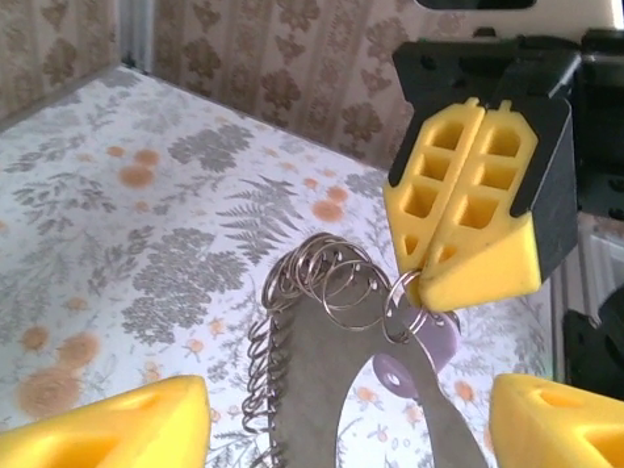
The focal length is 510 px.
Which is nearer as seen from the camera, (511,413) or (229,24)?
(511,413)

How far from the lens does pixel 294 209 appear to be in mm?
652

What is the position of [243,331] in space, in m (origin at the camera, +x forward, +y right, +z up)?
(0.508, -0.066, -0.095)

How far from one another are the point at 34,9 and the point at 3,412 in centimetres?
49.9

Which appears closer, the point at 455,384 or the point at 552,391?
the point at 552,391

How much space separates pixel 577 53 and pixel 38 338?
46.6cm

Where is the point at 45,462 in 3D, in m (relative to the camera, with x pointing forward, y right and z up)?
(0.070, -0.035, -0.030)

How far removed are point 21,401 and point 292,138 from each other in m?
0.486

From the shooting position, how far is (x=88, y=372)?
0.446 metres

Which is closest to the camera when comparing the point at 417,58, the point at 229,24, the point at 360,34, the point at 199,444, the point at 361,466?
the point at 199,444

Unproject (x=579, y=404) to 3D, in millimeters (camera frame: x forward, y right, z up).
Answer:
(75, 40, -26)

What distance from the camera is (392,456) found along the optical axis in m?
0.449

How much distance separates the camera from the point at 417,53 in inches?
7.42

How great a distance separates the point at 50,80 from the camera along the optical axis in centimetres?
73.0

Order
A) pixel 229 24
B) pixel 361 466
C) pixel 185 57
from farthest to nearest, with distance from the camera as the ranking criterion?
1. pixel 185 57
2. pixel 229 24
3. pixel 361 466

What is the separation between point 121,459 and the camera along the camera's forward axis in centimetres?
6.6

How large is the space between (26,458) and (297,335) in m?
0.121

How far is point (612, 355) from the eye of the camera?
50.1cm

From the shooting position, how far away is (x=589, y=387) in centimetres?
52.3

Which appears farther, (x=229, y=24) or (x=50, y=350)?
(x=229, y=24)

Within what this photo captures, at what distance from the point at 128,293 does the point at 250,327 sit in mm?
123

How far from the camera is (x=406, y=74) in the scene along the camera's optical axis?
199mm

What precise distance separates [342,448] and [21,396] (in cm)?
26.3
